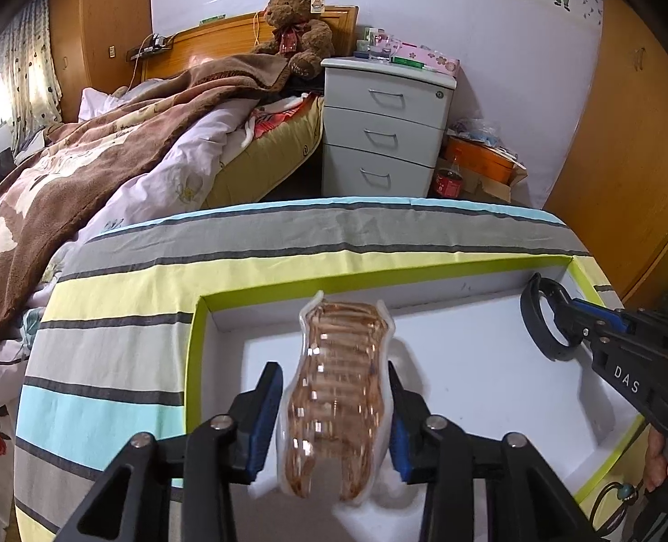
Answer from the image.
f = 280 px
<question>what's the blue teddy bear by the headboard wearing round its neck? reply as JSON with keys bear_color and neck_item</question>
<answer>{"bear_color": "brown, not blue", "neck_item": "dark red bow"}</answer>
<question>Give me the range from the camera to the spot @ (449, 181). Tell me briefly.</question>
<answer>Close to 906mm.</answer>
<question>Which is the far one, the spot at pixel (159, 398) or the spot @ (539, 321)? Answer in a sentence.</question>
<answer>The farther one is the spot @ (539, 321).</answer>
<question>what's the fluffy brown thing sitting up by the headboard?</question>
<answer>a teddy bear</answer>
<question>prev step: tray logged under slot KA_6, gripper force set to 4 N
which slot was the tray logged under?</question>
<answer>KA_6</answer>
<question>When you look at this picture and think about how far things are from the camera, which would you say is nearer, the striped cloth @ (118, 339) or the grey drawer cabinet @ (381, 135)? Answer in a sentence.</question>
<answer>That would be the striped cloth.</answer>
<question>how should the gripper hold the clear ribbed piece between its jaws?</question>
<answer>gently, by both sides</answer>
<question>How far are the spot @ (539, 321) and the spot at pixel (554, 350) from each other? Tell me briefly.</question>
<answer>24mm</answer>
